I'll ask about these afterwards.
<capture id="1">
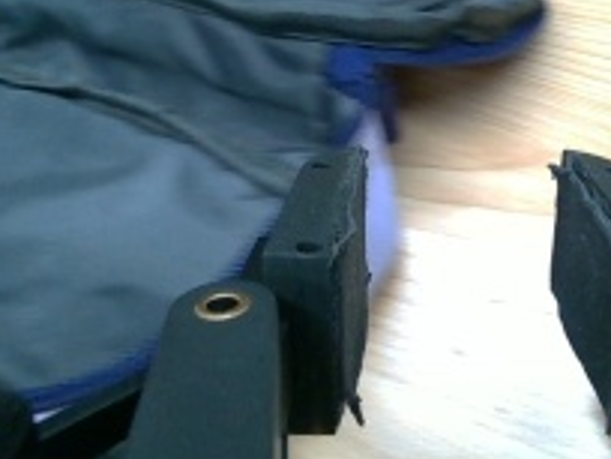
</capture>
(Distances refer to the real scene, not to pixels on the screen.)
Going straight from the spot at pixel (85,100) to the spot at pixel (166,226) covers 7.0 cm.
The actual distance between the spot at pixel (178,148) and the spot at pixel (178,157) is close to 0.4 cm.
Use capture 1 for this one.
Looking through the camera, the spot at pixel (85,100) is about 23.2 cm away.
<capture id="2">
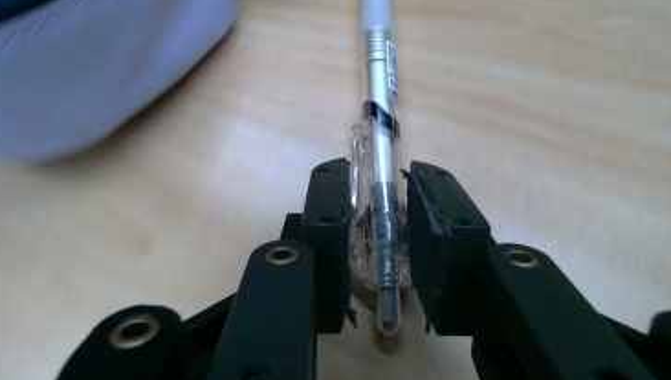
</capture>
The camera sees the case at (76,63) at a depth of 9.4 cm.
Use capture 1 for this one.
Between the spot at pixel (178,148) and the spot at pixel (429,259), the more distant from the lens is the spot at pixel (178,148).
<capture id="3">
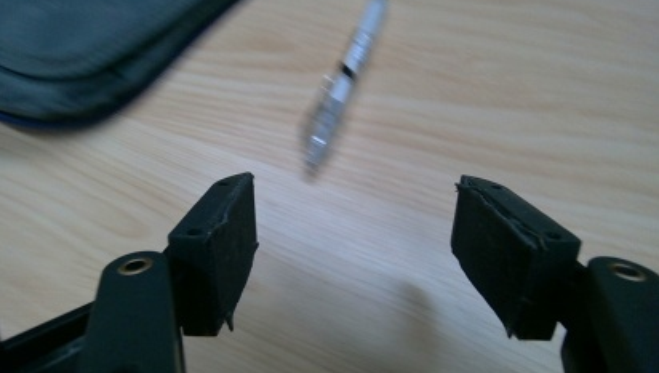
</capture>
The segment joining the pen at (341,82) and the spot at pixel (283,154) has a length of 4.7 cm.
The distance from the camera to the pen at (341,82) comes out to 16.9 cm.
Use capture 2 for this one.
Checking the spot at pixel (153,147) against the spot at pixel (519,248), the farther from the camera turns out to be the spot at pixel (153,147).
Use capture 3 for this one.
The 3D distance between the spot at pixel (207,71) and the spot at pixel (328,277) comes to 13.1 cm.
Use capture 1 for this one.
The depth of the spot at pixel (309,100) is 18.4 cm.
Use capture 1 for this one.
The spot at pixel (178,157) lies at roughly 20.3 cm from the camera.
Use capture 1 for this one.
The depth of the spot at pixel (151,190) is 19.8 cm.
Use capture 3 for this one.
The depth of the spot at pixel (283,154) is 15.4 cm.
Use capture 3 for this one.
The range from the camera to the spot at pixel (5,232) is 13.0 cm.
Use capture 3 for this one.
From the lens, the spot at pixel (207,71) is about 18.6 cm away.
